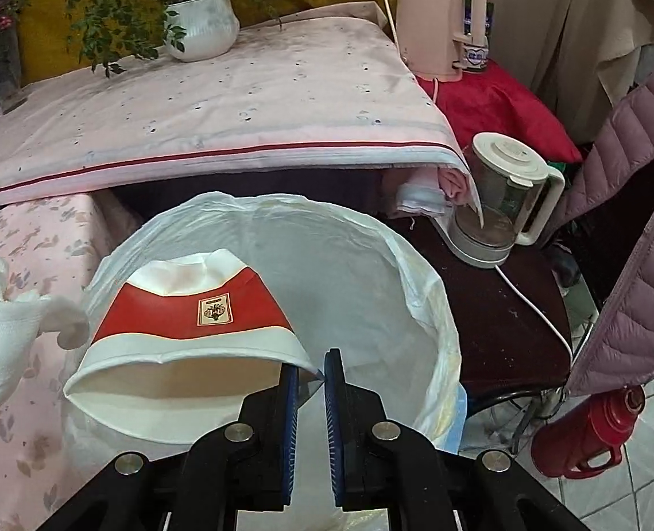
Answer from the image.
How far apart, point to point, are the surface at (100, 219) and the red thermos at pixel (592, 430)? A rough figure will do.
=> 946 mm
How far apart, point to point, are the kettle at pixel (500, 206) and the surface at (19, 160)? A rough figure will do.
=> 766 mm
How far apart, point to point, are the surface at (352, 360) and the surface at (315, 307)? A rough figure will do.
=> 68 mm
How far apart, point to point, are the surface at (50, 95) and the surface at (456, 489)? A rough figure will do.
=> 1114 mm
